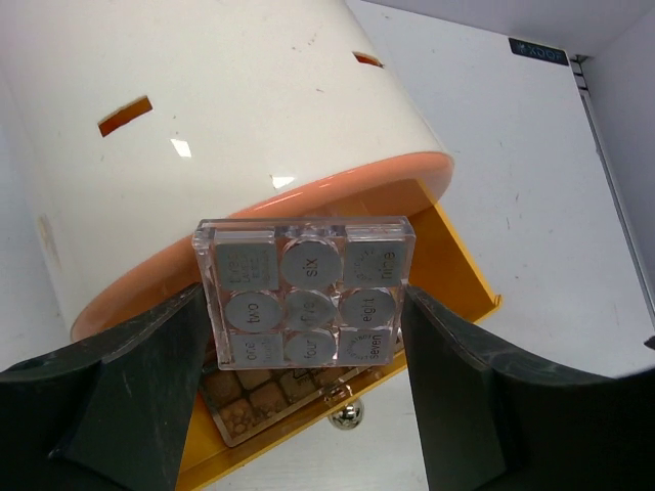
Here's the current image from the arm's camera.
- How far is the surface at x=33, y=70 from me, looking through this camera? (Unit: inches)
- approx. 6.6 in
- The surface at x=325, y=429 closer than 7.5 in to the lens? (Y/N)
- N
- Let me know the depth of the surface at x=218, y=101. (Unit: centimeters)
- approx. 15.2 cm
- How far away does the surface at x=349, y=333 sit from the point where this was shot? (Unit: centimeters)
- approx. 14.8 cm
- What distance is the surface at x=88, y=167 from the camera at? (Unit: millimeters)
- approx. 153 mm
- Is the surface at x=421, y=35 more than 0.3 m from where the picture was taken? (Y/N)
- Y
